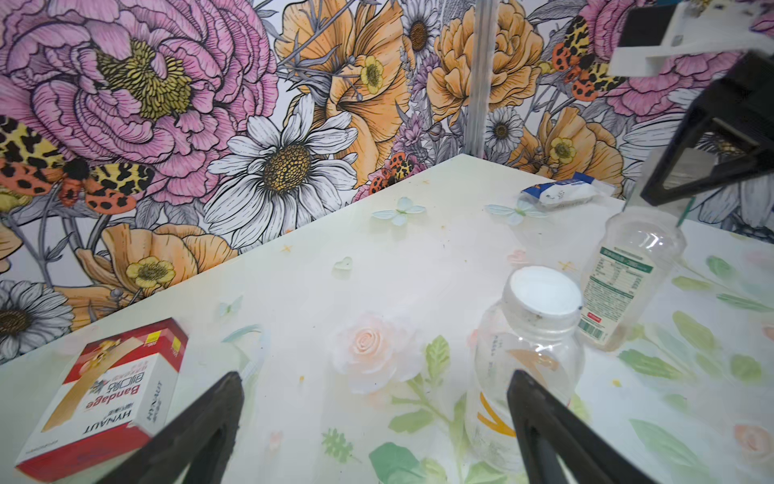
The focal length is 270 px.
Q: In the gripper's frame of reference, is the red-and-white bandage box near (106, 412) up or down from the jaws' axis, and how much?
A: 19.1 cm down
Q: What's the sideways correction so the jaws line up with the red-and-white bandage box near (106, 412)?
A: 28.0 cm to the left
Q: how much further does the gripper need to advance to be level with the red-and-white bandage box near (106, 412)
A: 10.9 cm
